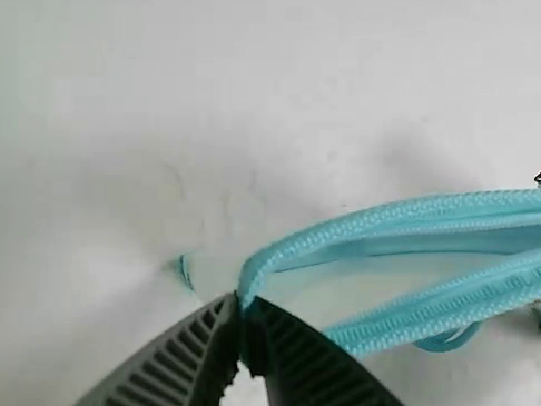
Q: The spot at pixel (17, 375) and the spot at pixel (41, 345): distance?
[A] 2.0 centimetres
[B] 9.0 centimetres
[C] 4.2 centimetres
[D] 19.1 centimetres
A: [A]
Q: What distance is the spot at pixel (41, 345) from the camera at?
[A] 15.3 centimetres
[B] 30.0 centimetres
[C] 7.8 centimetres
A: [B]
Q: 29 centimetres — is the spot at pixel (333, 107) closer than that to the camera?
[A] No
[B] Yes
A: [A]
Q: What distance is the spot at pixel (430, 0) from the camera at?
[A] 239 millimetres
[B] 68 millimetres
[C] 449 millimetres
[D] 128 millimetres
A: [C]
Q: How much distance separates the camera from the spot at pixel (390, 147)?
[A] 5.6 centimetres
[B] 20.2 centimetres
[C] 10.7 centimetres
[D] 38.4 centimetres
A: [D]
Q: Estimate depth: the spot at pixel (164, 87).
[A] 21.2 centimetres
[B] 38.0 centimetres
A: [B]
